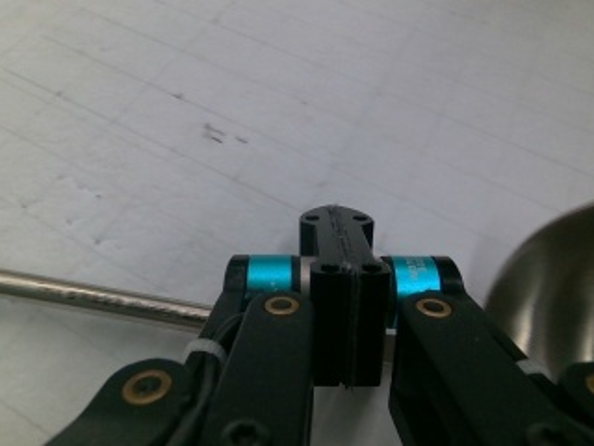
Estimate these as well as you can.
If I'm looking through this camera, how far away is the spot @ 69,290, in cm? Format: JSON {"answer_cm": 10}
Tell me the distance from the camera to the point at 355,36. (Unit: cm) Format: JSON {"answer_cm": 16}
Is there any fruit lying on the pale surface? No, there isn't any.
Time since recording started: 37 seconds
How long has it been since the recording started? 37 seconds
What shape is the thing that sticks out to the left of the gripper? It is long, thin and straight, like a rod.
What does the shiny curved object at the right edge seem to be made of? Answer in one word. Metal
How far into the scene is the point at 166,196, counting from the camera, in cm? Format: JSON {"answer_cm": 12}
